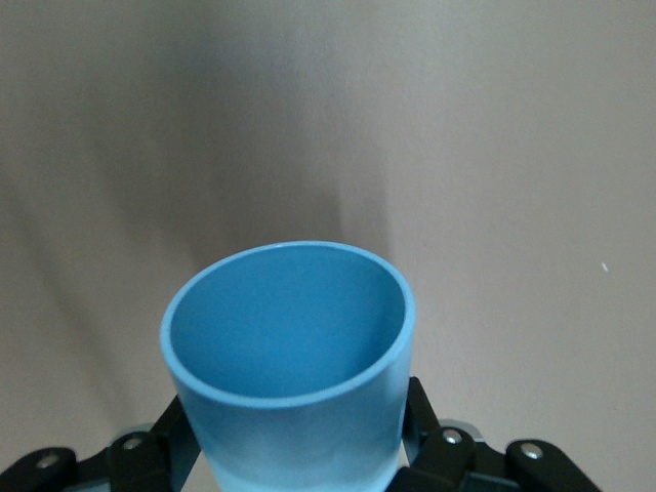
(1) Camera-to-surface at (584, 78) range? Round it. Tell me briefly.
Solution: Estimated at 21 centimeters.
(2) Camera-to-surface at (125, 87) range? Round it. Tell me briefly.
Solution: Estimated at 20 centimeters.
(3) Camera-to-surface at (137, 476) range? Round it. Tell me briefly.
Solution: Estimated at 9 centimeters.
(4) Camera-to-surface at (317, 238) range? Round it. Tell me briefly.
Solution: Estimated at 21 centimeters.
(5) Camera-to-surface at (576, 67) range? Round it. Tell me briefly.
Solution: Estimated at 21 centimeters.
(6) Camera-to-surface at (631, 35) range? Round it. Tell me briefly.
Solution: Estimated at 21 centimeters.
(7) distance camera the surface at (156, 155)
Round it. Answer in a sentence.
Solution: I'd estimate 20 centimeters.
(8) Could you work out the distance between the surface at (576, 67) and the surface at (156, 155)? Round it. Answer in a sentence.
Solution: I'd say 23 centimeters.
